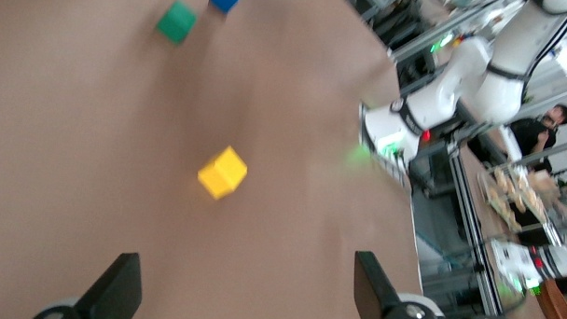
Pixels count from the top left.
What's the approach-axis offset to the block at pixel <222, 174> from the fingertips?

395 mm

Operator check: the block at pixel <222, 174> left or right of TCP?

Left

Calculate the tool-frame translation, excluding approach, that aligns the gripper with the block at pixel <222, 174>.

Left 67 mm / down 54 mm

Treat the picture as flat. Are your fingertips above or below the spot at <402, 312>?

Above

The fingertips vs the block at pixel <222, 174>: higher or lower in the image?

Lower

